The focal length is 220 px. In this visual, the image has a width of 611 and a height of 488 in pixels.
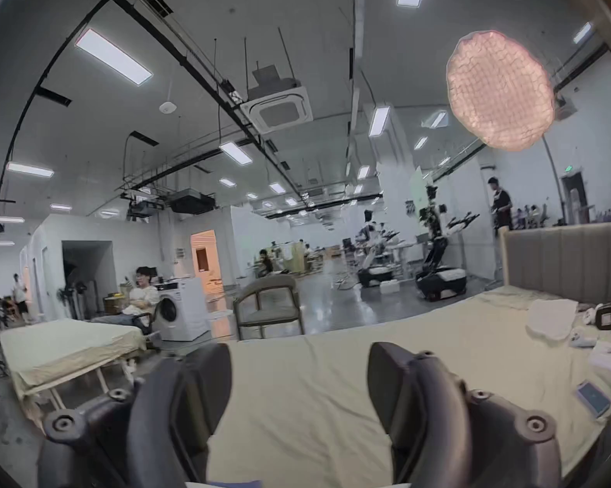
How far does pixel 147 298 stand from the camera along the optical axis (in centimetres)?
220.8

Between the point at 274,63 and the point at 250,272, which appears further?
the point at 250,272

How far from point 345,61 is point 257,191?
6.18m

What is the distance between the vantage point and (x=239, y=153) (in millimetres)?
4614

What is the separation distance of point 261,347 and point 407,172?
21.091ft

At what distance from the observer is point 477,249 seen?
272.3 cm

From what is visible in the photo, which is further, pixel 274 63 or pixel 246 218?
pixel 246 218

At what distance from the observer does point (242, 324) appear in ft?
5.87

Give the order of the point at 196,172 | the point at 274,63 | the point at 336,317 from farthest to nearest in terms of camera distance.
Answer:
the point at 196,172, the point at 274,63, the point at 336,317

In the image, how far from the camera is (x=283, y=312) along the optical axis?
187.4cm

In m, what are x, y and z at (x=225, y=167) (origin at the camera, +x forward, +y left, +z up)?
(8.227, 3.252, 3.153)

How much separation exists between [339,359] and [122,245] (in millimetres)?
8020

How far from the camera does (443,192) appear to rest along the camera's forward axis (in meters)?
3.50

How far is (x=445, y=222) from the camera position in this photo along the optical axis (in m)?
2.48

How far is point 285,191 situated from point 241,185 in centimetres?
205.0

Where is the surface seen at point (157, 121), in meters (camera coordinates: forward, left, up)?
(4.578, 4.083, 3.455)

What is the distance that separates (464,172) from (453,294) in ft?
5.98

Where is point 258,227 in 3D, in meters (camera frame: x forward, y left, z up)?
(8.804, 1.915, 0.660)

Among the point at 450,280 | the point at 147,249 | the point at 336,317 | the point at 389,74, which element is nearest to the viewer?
the point at 450,280

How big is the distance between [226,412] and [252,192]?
357.51 inches

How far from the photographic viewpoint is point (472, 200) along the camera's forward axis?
2.62 m

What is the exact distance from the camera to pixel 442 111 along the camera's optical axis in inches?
238.18

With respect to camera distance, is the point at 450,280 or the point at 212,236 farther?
the point at 212,236
